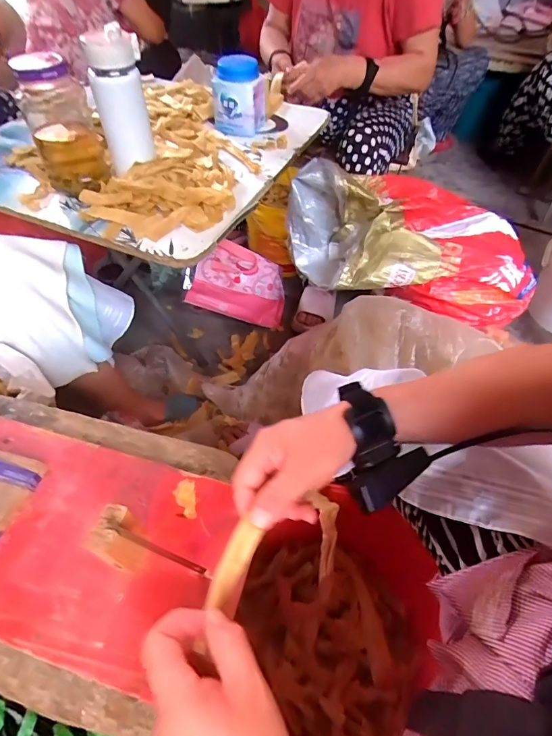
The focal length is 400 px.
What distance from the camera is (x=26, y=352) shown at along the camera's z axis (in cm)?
61.4

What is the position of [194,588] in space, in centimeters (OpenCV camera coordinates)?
(-6.9, 18.6, 34.7)

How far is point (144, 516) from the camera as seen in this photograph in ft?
1.23

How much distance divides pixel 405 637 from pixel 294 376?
459mm

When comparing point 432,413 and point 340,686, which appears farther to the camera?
point 340,686

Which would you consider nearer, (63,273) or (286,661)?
(286,661)

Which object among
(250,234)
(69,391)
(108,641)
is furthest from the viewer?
(250,234)

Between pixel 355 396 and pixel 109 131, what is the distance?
572 millimetres

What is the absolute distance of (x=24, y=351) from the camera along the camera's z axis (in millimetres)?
613

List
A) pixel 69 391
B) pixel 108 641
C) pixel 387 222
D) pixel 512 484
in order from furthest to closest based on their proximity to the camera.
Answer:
pixel 387 222 > pixel 69 391 > pixel 512 484 > pixel 108 641

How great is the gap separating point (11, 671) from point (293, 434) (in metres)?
0.28

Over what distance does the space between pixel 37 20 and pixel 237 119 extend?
3.509 feet

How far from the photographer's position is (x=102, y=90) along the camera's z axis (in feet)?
1.79

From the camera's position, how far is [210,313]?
1.09 metres

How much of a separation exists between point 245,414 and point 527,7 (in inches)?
65.14

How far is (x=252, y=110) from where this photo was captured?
738 millimetres

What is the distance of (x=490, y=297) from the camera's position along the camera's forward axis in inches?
34.12

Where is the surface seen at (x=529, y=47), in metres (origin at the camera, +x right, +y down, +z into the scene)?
(0.822, -1.041, 1.274)

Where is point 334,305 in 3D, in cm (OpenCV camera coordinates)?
(17.0, -18.5, 117.0)

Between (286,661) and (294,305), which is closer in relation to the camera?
(286,661)

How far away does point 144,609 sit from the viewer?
13.19 inches

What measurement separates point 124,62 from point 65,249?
0.28m

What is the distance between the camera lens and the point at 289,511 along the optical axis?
317 mm
